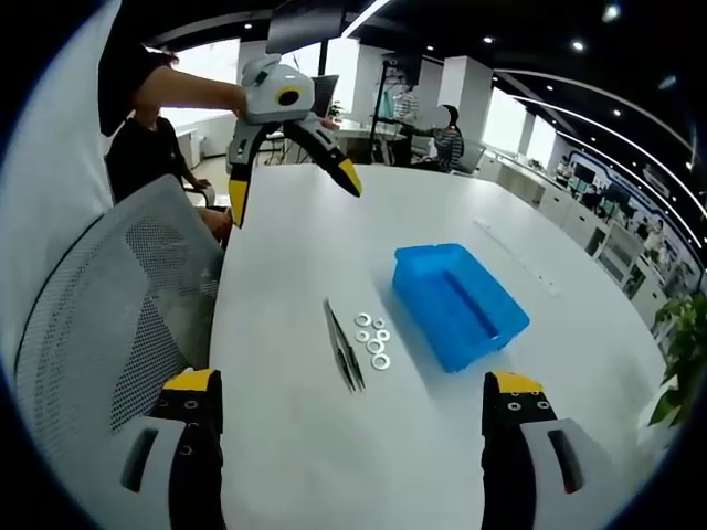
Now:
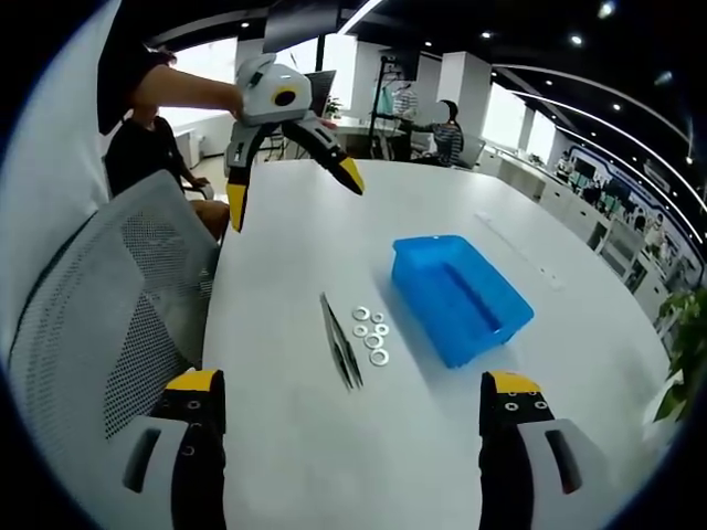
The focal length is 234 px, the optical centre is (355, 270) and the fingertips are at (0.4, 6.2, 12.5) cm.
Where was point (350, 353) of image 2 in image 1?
[352, 357]
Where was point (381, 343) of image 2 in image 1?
[382, 349]
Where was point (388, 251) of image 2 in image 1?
[389, 258]
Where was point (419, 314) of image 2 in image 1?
[419, 320]
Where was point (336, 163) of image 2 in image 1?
[335, 165]
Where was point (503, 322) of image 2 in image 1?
[499, 329]
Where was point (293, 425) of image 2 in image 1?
[294, 425]
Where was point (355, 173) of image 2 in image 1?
[353, 176]
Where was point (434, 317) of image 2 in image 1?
[434, 324]
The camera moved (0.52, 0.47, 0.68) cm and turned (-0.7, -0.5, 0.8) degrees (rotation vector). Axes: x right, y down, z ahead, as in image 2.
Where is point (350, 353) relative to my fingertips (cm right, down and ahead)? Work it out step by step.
In image 1: (352, 357)
Lens distortion: small
Without the rotation = (352, 357) rotated by (0.7, 0.5, -0.8) degrees = (355, 354)
Disparity in x = 355 - 350 = 5 px, too small to triangulate
Depth ≈ 22.1 cm
Right of the camera ≈ -0.5 cm
Down from the camera ≈ 8.2 cm
From the fingertips = (right, down, depth) - fingertips = (-0.5, 8.2, 22.1) - (0.4, 6.2, 12.5) = (-0.9, 2.0, 9.6) cm
Between the fingers? no
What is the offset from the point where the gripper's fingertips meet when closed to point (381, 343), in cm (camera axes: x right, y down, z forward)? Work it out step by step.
In image 1: (382, 349)
Lens distortion: small
Without the rotation = (382, 349) rotated by (0.7, 0.5, -0.8) degrees = (385, 346)
Disparity in x = 385 - 381 = 4 px, too small to triangulate
Depth ≈ 23.3 cm
Right of the camera ≈ 2.7 cm
Down from the camera ≈ 7.7 cm
From the fingertips = (right, down, depth) - fingertips = (2.7, 7.7, 23.3) - (0.4, 6.2, 12.5) = (2.3, 1.5, 10.8) cm
Between the fingers? no
